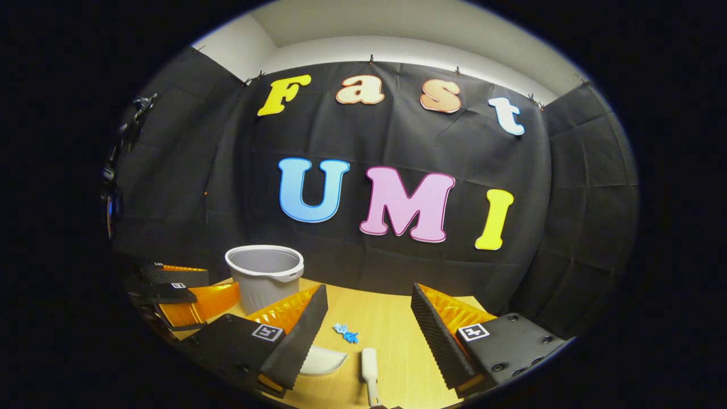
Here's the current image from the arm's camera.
From the look of it, point (480, 99) is 56.5 cm from the camera.
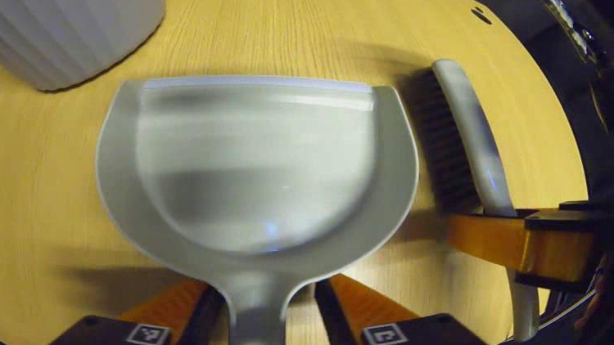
From the look of it, point (116, 293) is 10.4 cm from the camera.
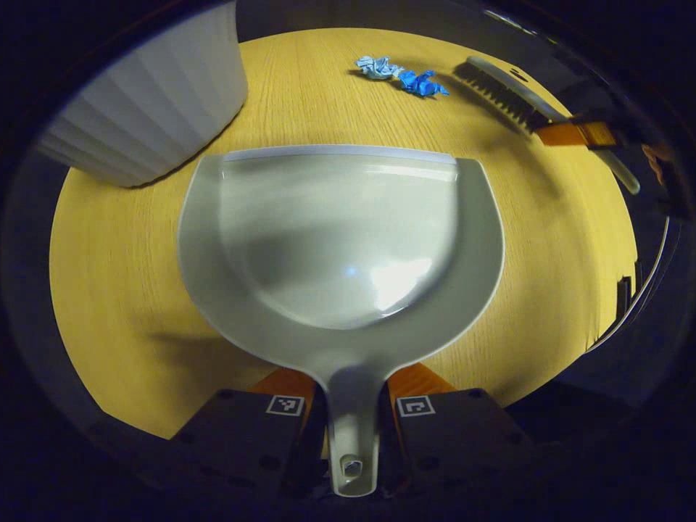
From the look of it, point (217, 378) is 15.7 cm from the camera.
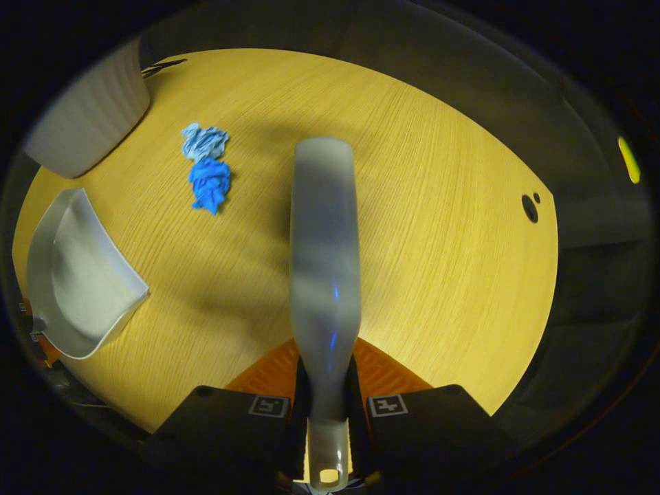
From the look of it, point (278, 285) is 16.6 cm from the camera.
